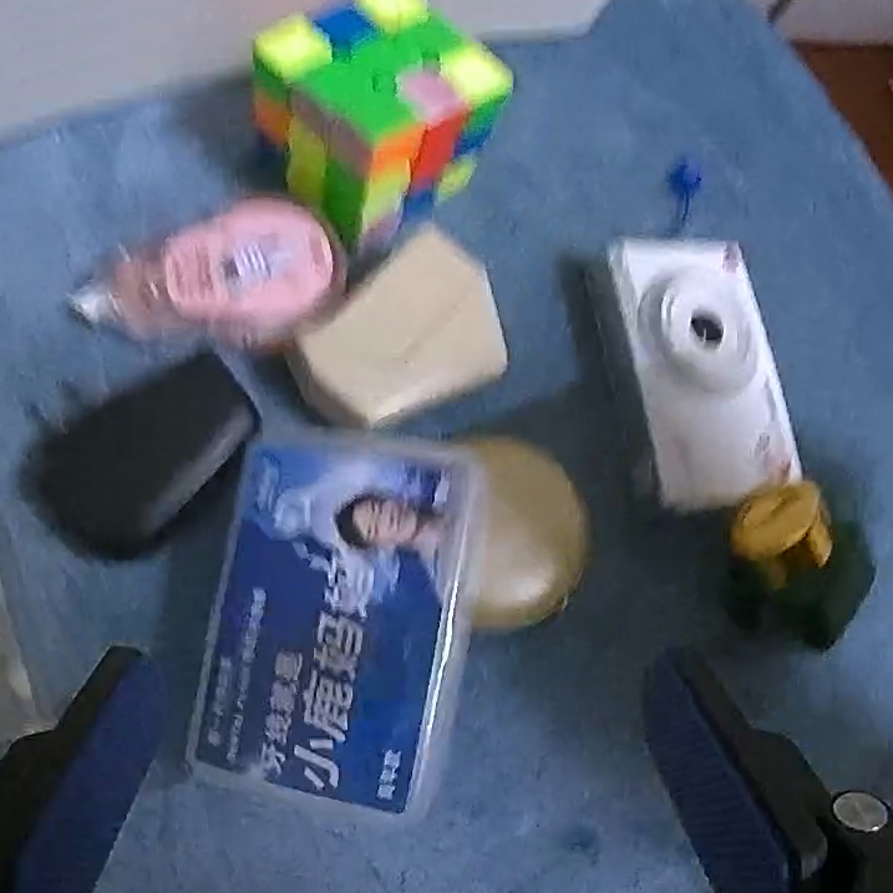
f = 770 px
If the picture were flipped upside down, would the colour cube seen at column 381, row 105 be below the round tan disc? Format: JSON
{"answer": "yes"}
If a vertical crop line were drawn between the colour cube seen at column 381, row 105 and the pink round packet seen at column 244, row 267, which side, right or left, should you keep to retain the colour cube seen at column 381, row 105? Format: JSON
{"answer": "right"}
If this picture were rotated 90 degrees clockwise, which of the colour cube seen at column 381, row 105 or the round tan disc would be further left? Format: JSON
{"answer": "the round tan disc"}
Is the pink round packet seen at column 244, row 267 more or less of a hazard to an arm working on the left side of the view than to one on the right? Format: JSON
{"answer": "more"}
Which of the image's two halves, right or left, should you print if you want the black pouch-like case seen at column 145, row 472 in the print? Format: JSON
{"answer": "left"}
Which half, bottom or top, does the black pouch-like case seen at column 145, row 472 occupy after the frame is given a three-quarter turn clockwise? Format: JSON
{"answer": "bottom"}
